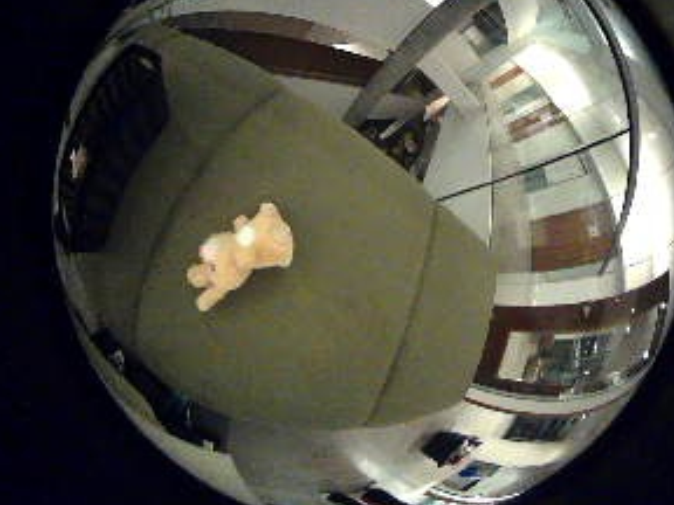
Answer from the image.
1. Depth estimate for the surface at 436,298, please. Tell me briefly.
Somewhere near 458 millimeters.
2. The surface at 345,244 — depth? Tell me briefly.
It's 363 millimeters away.
3. Identify whichever of the surface at 253,319 and the surface at 424,204 lies farther from the camera. Tell me briefly.
Farther: the surface at 424,204
4. The surface at 253,319 to the surface at 345,244, how far? Tell me briefly.
approx 223 millimeters
5. Compute the depth of the surface at 410,57 in camera coordinates. Tell me briefly.
Depth: 1949 millimeters.
6. How far is the surface at 345,241 from where the picture was taken? Tell me briefly.
It's roughly 363 millimeters from the lens.
7. What is the direct line distance between the surface at 436,298 and the surface at 410,57? Tell me briefly.
4633 millimeters
